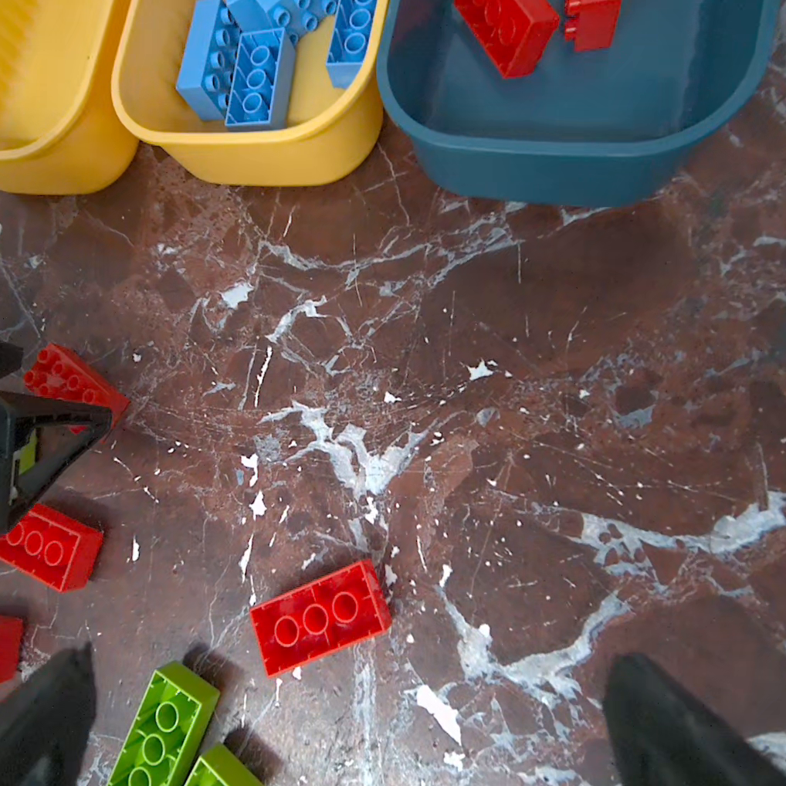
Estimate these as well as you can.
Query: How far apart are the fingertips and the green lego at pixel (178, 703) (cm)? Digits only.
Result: 21.9
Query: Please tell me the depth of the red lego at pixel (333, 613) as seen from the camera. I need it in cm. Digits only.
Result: 25.5
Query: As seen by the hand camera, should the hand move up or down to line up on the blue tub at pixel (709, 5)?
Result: up
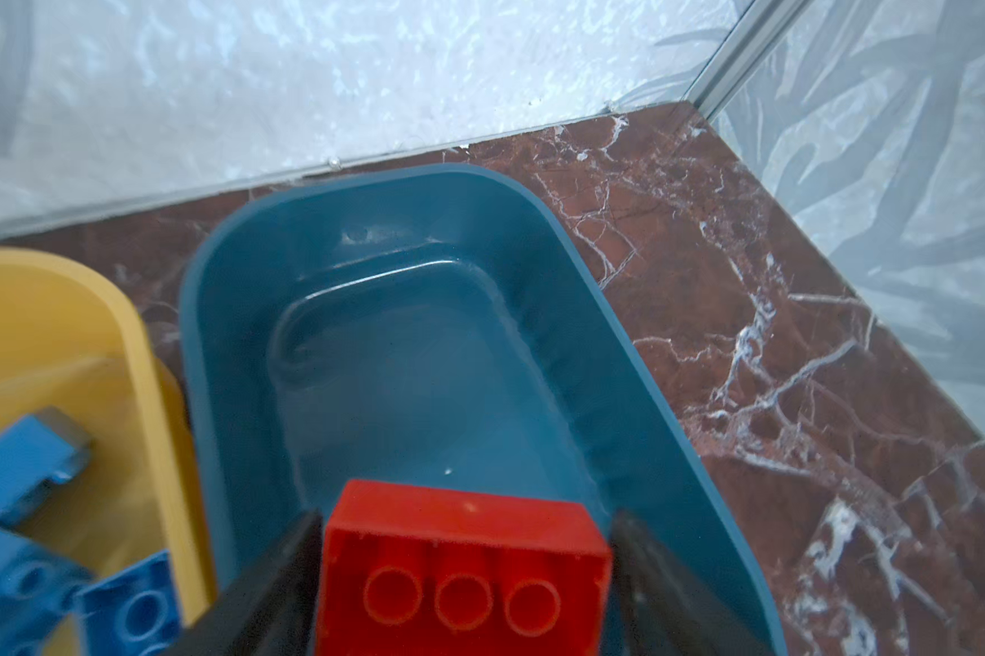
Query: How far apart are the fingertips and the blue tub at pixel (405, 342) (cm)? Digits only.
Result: 12.7
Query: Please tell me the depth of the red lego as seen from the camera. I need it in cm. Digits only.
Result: 7.2
